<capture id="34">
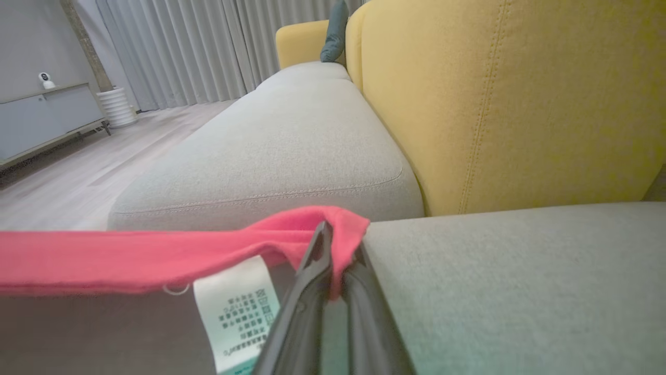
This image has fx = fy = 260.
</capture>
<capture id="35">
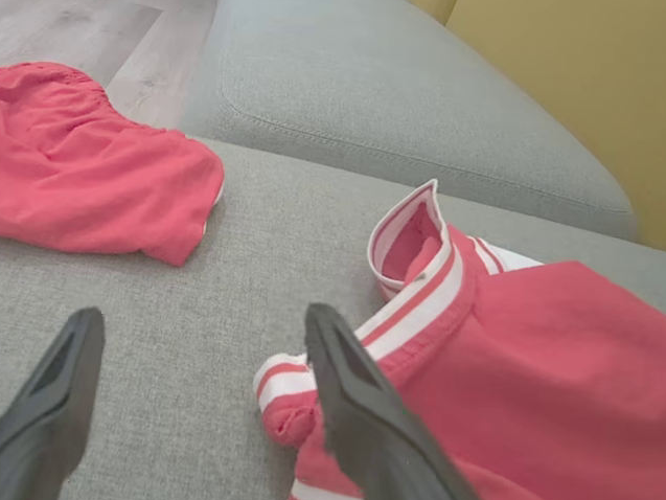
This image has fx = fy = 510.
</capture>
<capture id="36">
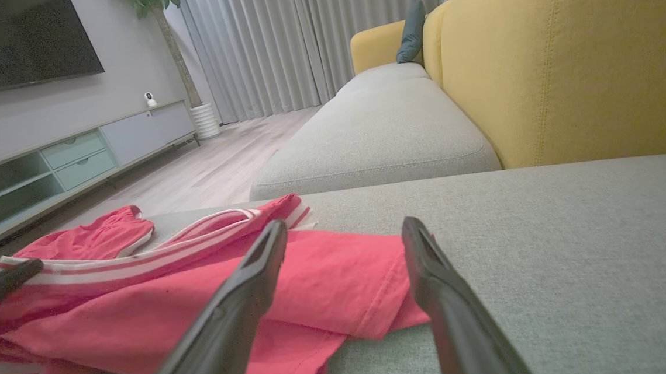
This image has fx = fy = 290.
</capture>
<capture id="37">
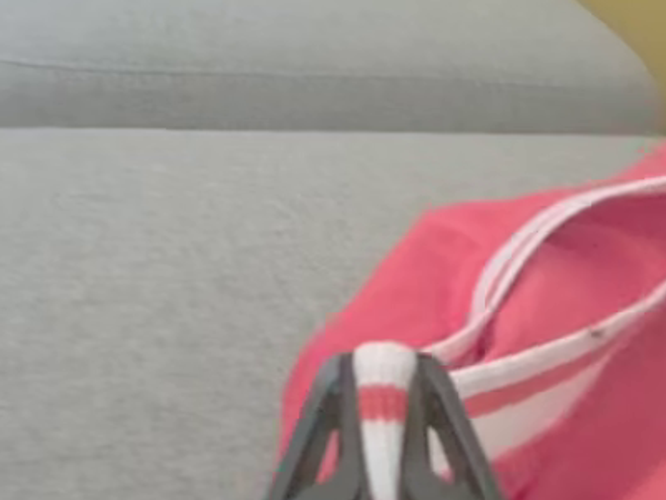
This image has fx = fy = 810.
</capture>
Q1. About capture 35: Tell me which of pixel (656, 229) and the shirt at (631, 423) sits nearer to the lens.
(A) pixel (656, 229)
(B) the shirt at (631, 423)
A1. (B)

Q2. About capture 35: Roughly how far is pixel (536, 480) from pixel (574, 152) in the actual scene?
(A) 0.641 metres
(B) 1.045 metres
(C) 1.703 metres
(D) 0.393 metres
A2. (A)

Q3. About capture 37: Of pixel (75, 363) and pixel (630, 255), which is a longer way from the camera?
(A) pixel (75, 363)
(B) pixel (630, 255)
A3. (A)

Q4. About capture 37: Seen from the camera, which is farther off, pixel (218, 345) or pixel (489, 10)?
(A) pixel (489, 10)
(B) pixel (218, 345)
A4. (A)

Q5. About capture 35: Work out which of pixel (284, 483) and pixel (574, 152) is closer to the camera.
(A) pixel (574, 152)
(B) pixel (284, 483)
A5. (B)

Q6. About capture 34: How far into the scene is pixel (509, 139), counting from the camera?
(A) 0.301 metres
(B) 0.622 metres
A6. (A)

